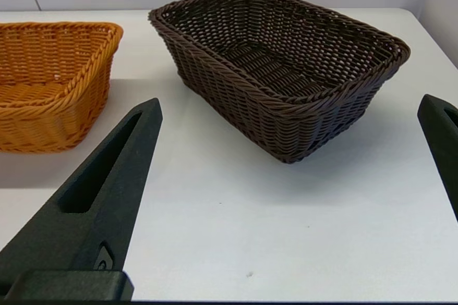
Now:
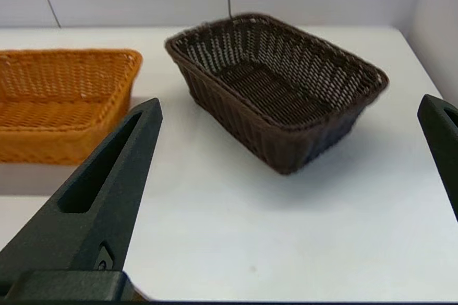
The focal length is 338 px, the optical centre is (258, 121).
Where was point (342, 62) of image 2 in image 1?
[353, 34]
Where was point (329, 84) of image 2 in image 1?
[338, 61]
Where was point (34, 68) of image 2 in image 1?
[0, 45]
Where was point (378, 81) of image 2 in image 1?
[398, 51]
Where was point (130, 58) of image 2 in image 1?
[109, 31]
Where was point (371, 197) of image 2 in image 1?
[392, 188]
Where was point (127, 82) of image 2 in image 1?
[101, 54]
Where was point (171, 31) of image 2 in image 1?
hidden
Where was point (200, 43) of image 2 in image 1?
[191, 18]
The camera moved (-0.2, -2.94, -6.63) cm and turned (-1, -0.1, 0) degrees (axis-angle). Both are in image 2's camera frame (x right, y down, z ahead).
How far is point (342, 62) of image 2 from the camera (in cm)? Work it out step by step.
In image 1: (353, 34)
Lens distortion: small
Without the rotation = (353, 34) rotated by (1, 0.1, 0) degrees = (354, 28)
Parallax in y = 28 - 62 = -34 px
Pixels from centre = 28 - 121 = -93 px
Depth = (focal length * move down - pixels from centre * move ahead) / parallax = (338 * (-2.94) - (-93) * (-6.63)) / (-34) = (-993.72 - 616.59) / (-34) = -1610.31 / (-34) = 47.4 cm
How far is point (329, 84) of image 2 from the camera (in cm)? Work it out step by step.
In image 1: (338, 61)
Lens distortion: small
Without the rotation = (338, 61) rotated by (1, 0.1, 0) degrees = (339, 55)
Parallax in y = 55 - 84 = -29 px
Pixels from centre = 55 - 121 = -66 px
Depth = (focal length * move down - pixels from centre * move ahead) / parallax = (338 * (-2.94) - (-66) * (-6.63)) / (-29) = (-993.72 - 437.58) / (-29) = -1431.3 / (-29) = 49.4 cm
